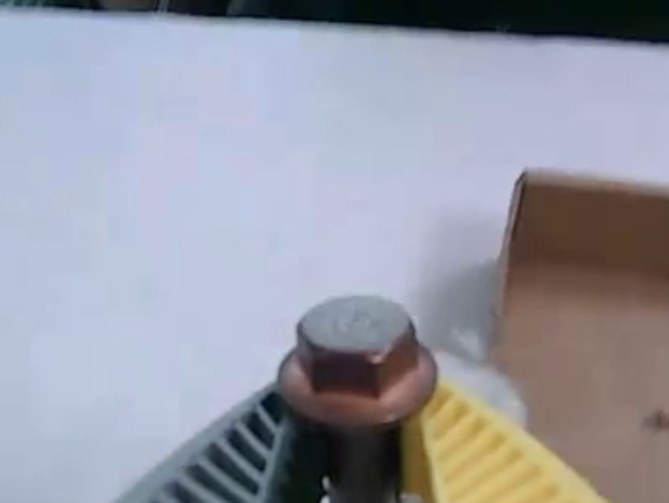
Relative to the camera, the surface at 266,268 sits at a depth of 34.8 centimeters.
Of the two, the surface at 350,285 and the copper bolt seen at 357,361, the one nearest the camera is the copper bolt seen at 357,361.
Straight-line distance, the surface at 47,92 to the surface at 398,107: 17.5 centimeters.
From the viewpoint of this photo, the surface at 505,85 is 43.3 centimeters away.
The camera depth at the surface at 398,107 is 42.0 centimeters.
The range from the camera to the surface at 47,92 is 43.0 centimeters.
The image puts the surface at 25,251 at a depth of 35.6 centimeters.
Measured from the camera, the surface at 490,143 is 40.1 centimeters away.
